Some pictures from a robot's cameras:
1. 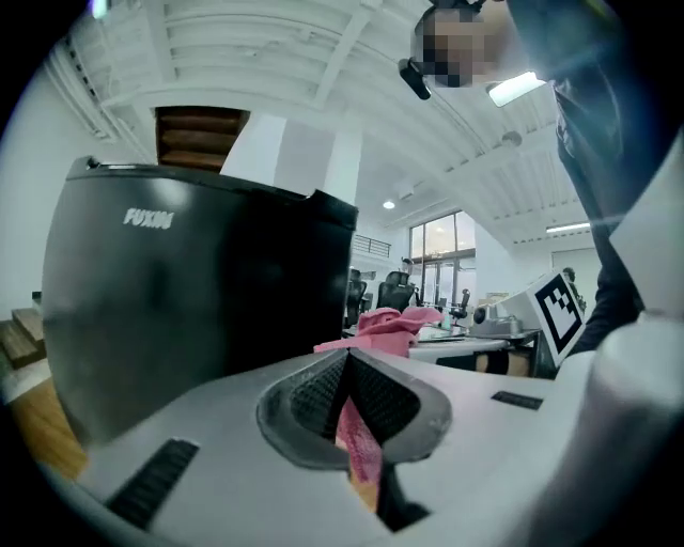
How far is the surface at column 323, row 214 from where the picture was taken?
0.17m.
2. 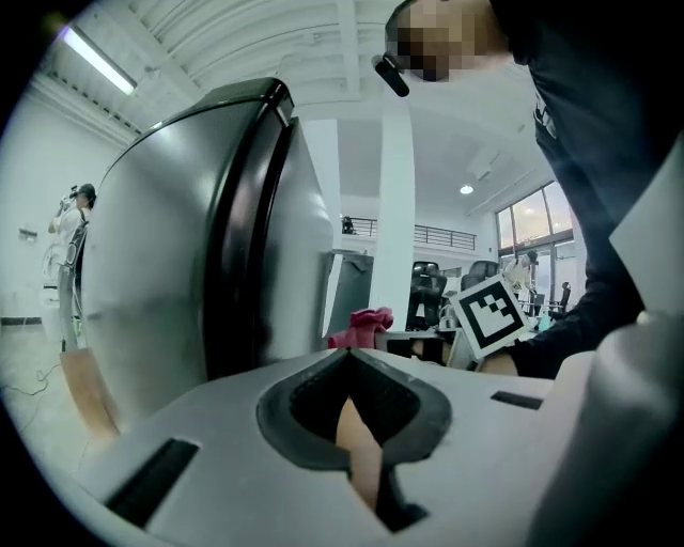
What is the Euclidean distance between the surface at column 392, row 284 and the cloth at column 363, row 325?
0.72m.
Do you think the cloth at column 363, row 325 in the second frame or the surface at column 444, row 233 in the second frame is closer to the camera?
The cloth at column 363, row 325 in the second frame.
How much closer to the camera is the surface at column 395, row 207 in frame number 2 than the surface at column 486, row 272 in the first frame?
3.13m.
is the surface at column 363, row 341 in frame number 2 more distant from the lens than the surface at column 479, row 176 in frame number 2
Nope.
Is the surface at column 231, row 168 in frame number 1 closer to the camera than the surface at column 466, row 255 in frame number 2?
Yep.
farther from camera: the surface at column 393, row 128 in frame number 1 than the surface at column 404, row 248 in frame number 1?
Nope.
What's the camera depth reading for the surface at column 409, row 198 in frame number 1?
5.80m.
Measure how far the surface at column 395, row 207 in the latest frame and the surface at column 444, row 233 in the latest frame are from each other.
6.71m.
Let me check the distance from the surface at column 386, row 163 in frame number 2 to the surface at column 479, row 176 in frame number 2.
5.62m.
